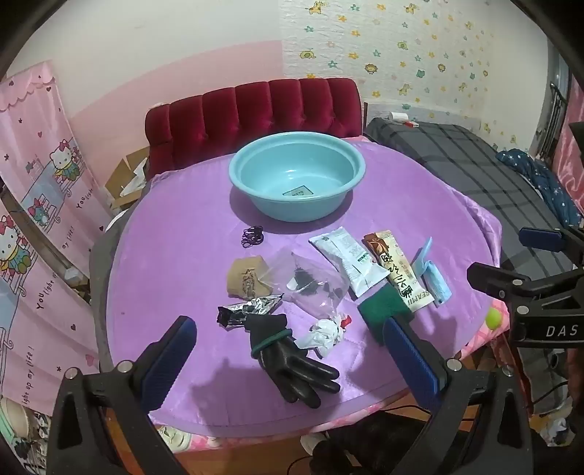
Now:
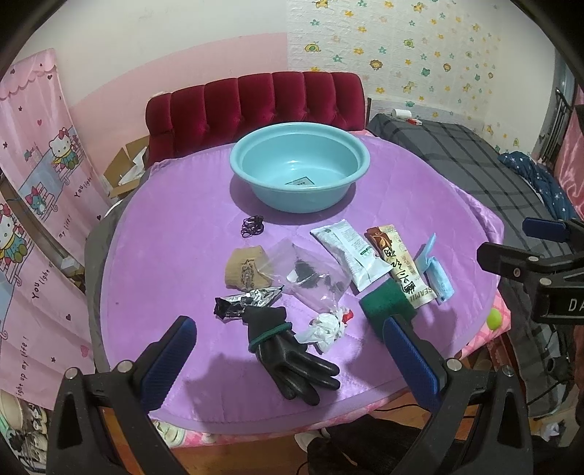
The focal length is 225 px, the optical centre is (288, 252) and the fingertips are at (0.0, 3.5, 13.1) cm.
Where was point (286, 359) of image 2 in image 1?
[287, 364]
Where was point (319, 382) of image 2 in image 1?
[320, 385]
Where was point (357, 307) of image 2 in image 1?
[356, 312]
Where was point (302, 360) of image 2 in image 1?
[303, 364]
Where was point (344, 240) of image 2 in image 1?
[341, 247]
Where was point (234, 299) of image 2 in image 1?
[236, 307]
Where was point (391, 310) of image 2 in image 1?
[388, 314]
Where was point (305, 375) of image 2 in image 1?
[306, 379]
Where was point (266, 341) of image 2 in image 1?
[268, 347]
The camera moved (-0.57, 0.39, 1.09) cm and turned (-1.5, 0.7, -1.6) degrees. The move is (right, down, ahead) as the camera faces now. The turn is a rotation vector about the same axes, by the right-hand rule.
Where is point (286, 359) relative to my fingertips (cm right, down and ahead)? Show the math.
Match in image 1: (287, 364)
Lens distortion: small
Corrected for the turn = (287, 364) rotated by (1.5, -0.7, 1.6) degrees = (281, 357)
Disparity in x = 281 − 286 = -5 px, too small to triangulate
Depth by eye ≈ 24.5 cm
Right of the camera ≈ -0.2 cm
Down from the camera ≈ 12.6 cm
Offset = (right, down, depth) − fingertips = (-0.2, 12.6, 24.5) − (0.0, 3.5, 13.1) = (-0.2, 9.1, 11.4) cm
Between the fingers? no
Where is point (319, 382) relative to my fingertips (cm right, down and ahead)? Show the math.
Match in image 1: (320, 385)
Lens distortion: too large to triangulate
Depth by eye ≈ 24.2 cm
Right of the camera ≈ 3.9 cm
Down from the camera ≈ 16.0 cm
Offset = (right, down, depth) − fingertips = (3.9, 16.0, 24.2) − (0.0, 3.5, 13.1) = (3.9, 12.5, 11.1) cm
Between the fingers? no
